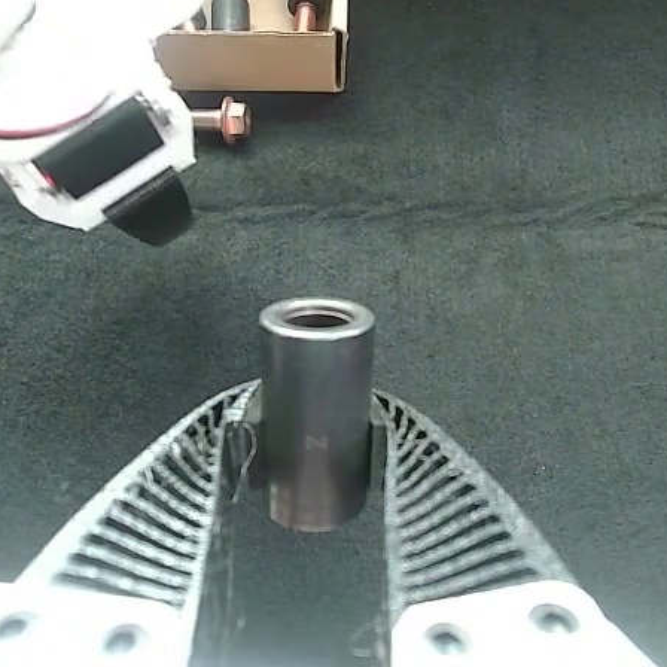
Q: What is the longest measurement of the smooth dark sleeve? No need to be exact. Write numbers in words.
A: four centimetres
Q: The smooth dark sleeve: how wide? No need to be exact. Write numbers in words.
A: two centimetres
